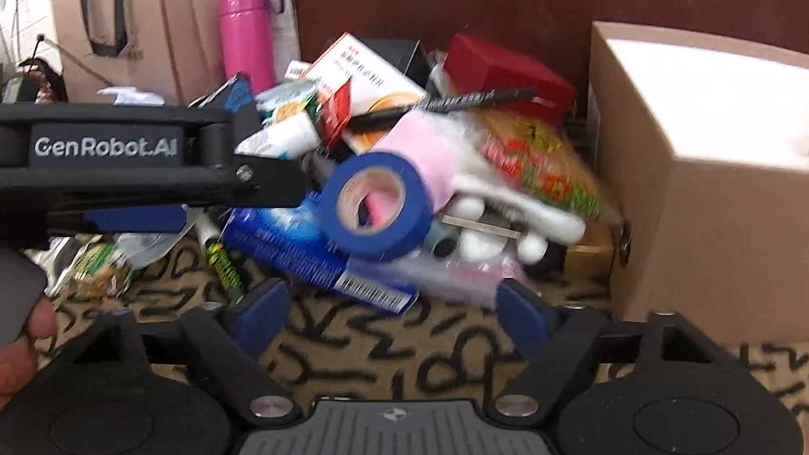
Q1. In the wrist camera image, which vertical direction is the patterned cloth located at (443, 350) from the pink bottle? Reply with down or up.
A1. Down

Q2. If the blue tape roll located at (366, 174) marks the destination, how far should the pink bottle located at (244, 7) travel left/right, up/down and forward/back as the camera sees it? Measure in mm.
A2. Right by 166 millimeters, then down by 209 millimeters, then back by 230 millimeters

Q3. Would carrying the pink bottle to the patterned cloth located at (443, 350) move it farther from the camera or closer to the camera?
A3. Closer

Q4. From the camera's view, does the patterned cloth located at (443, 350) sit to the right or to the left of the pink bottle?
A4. Right

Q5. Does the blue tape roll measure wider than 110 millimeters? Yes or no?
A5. No

